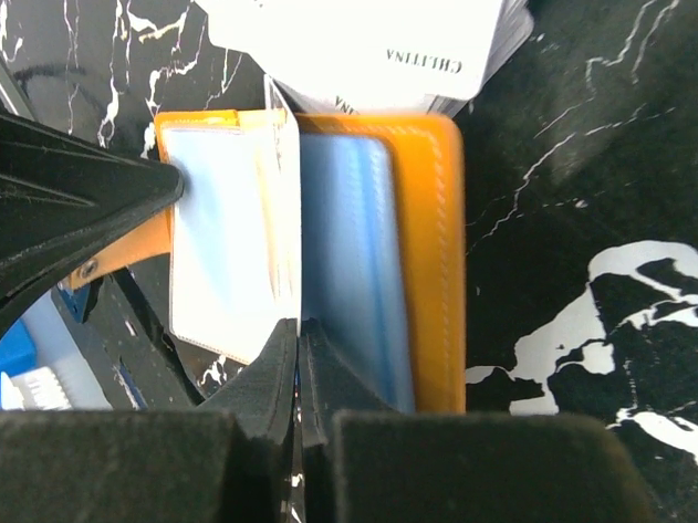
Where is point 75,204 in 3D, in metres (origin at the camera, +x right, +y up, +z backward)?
(-0.100, 0.021, -0.167)

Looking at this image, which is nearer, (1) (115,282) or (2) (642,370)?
(2) (642,370)

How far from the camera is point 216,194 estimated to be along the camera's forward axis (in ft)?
0.59

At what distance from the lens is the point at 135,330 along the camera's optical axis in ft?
0.98

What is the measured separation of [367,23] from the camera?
0.10 meters

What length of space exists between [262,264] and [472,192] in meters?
0.08

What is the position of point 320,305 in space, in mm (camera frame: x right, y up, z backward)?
(-9, -13, -138)

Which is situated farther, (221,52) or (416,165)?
(221,52)

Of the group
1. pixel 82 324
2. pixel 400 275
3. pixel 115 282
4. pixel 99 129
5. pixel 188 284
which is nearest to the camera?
pixel 400 275

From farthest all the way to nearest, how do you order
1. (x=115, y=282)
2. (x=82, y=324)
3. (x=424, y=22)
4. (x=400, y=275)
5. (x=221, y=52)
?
(x=82, y=324)
(x=115, y=282)
(x=221, y=52)
(x=400, y=275)
(x=424, y=22)

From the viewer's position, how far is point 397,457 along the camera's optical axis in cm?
3.2

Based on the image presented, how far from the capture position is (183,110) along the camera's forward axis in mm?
189

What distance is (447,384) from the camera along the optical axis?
0.12 m

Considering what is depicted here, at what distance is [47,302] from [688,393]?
1.475 ft

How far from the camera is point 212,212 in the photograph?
18.5cm

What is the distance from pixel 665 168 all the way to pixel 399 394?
7.7 cm

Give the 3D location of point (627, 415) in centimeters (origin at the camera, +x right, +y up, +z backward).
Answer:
(6.3, -3.5, -11.5)

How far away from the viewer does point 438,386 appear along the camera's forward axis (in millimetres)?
125

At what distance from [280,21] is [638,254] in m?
0.10

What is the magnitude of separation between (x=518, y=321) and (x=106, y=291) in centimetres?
27.9

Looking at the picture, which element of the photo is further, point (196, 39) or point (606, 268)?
point (196, 39)

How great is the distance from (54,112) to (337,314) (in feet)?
0.81

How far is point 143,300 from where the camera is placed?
29.2 cm
